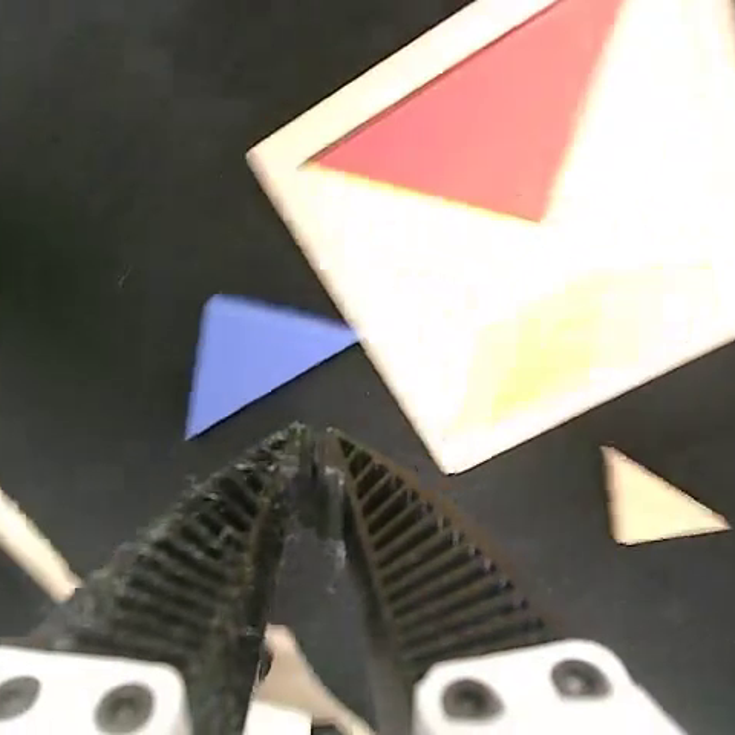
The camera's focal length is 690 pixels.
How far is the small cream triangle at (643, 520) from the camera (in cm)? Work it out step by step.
Physical size ≈ 2.7 cm
Edge pixels: (629, 544), (668, 482)
Apparent size = √((668 − 629)² + (544 − 482)²) = 73 px
Distance from the camera = focal length × physical size / apparent size = 690 × 2.7 / 73 = 25.5 cm
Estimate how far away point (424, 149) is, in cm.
19.2
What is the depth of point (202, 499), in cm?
10.8
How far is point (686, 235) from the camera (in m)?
0.203
